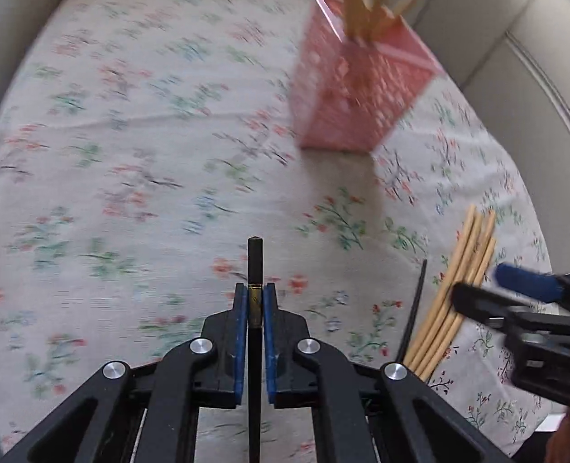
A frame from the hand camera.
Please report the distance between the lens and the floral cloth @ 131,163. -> Close to 16.1 centimeters.
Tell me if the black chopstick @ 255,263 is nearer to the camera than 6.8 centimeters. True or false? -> False.
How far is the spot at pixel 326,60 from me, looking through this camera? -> Its depth is about 13.8 centimeters.
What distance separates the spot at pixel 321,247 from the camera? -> About 17.1 centimeters.
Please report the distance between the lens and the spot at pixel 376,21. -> The depth is 9.5 centimeters.
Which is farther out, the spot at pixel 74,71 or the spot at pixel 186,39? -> I think the spot at pixel 186,39.
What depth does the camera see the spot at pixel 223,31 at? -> Depth: 23.1 centimeters.
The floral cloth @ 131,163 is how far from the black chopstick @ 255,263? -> approx 11.1 centimeters
